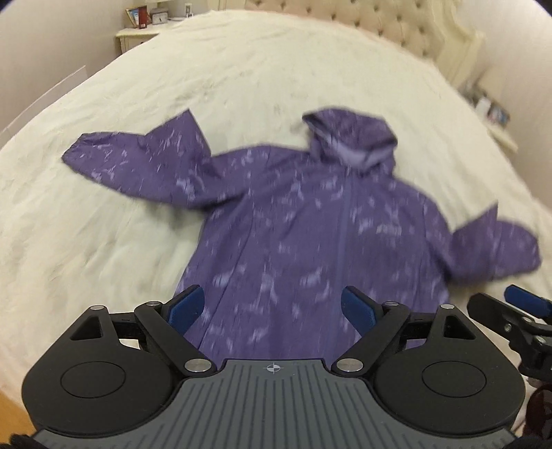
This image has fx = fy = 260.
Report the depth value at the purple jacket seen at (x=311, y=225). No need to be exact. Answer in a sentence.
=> Relative to the camera, the purple jacket seen at (x=311, y=225) sits at a depth of 41 cm.
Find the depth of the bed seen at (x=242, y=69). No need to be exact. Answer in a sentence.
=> The estimated depth of the bed seen at (x=242, y=69) from the camera is 70 cm.
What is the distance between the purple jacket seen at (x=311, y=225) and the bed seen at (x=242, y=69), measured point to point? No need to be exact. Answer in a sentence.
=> The vector from the purple jacket seen at (x=311, y=225) to the bed seen at (x=242, y=69) has a length of 61 cm.
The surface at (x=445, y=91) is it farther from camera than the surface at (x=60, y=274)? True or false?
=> True
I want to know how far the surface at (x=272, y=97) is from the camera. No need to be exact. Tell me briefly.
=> The surface at (x=272, y=97) is at a depth of 63 cm.
